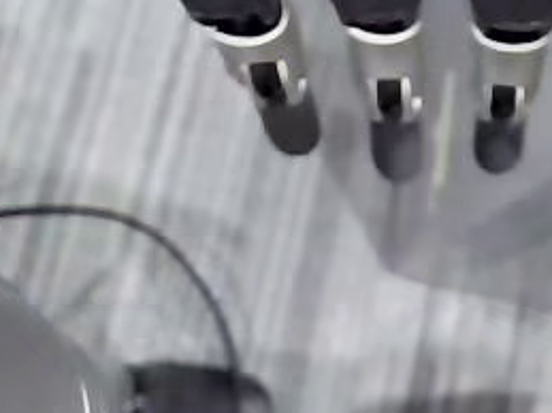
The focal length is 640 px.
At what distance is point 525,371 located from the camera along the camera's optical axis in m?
0.608

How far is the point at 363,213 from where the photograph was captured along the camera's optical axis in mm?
630

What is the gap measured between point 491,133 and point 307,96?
1.86 inches

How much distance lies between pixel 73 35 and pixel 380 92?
524 mm

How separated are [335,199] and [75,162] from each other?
22.1 centimetres

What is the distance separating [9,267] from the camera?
0.600 metres

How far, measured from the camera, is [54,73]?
0.638 m

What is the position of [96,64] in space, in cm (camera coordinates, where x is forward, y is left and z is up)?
(64.1, 14.6, 11.8)

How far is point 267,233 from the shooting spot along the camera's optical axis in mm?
618

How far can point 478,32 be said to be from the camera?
0.426ft

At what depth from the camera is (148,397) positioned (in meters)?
0.577

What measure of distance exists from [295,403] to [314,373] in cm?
3.2

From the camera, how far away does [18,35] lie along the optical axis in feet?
2.114

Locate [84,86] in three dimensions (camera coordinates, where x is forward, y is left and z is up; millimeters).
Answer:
(637, 156, 99)

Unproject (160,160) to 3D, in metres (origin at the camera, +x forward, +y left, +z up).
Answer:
(0.626, 0.096, 0.037)

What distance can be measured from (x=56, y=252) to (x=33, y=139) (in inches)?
3.84

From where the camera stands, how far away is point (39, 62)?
63.9 cm

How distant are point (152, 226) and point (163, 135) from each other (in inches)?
3.26
